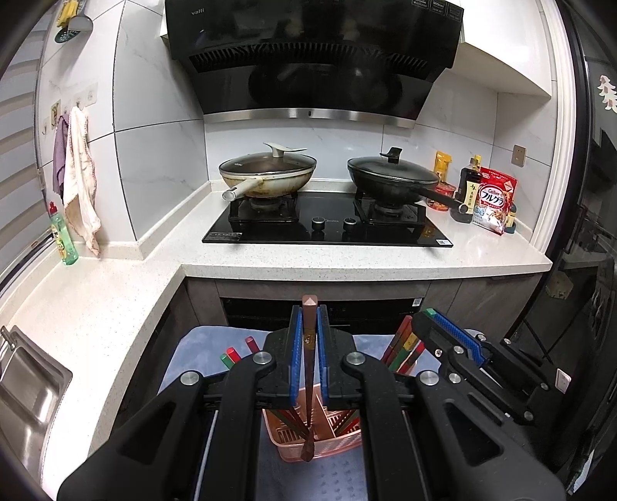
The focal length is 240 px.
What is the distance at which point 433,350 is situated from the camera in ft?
0.41

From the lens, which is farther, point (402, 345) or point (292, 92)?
point (292, 92)

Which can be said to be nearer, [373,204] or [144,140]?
[144,140]

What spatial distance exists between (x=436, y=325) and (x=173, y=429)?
0.15m

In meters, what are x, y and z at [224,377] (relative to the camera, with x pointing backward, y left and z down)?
(-0.075, 0.032, 0.048)

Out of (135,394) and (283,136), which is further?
(283,136)

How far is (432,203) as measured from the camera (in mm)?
924

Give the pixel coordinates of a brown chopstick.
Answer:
(309, 370)

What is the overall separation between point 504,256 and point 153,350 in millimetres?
1038

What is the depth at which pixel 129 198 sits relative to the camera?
47.5 cm

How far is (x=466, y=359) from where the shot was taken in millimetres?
98

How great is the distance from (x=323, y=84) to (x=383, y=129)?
0.34 meters

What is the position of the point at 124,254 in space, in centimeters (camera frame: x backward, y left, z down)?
(-52.4, 52.6, 1.2)

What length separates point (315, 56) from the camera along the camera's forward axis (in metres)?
0.59

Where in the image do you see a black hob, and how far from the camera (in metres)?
(328,227), 0.718 metres

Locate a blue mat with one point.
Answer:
[309,478]

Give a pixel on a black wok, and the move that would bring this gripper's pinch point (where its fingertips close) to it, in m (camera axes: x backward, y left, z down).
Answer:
(393,181), offset (-0.499, -0.242, -0.231)

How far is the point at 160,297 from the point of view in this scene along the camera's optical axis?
1.436ft

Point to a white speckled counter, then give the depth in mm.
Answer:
[347, 258], 585 mm

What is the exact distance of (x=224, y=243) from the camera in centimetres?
62.9

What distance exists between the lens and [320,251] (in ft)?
2.00

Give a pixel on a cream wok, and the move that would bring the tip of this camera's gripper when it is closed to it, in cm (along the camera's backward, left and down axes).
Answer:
[266, 177], offset (-49.1, 11.6, -23.2)

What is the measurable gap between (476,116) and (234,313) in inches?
53.98
